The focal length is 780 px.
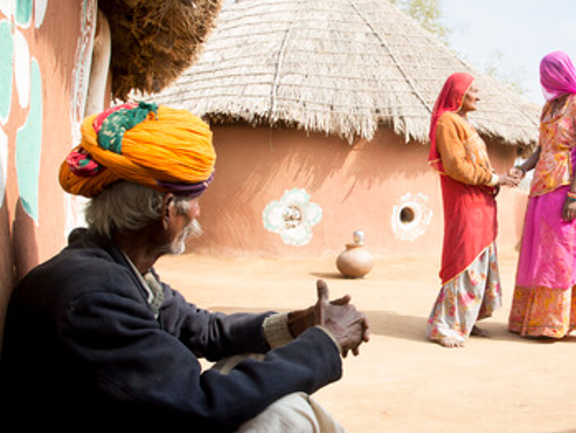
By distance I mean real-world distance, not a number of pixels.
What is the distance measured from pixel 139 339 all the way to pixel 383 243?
976 centimetres

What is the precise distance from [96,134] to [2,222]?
0.28 m

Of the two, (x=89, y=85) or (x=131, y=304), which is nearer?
(x=131, y=304)

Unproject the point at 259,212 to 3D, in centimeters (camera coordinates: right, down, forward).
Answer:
(-34, -5, 1091)

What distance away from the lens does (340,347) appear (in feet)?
6.28

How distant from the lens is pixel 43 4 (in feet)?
8.14

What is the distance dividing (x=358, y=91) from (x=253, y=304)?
16.7ft

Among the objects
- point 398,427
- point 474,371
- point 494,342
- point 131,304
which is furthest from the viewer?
point 494,342

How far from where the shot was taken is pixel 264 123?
1088cm

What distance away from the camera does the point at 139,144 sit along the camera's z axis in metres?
1.78

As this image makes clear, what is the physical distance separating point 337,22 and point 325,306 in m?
11.1

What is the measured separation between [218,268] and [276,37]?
12.9 feet

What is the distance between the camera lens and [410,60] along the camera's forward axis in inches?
483

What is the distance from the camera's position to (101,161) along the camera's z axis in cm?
180

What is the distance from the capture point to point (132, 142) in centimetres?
178

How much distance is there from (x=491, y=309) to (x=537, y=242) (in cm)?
64

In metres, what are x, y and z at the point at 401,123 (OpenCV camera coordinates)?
(1.61, -1.31, 10.91)

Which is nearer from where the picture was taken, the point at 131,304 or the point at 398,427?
the point at 131,304

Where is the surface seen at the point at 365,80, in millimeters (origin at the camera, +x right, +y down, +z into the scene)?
(1166, -1998, 11534)

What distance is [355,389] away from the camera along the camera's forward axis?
162 inches

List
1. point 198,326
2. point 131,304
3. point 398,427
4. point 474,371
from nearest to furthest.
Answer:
point 131,304 → point 198,326 → point 398,427 → point 474,371

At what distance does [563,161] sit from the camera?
5.01 metres

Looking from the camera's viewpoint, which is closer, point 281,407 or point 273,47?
point 281,407
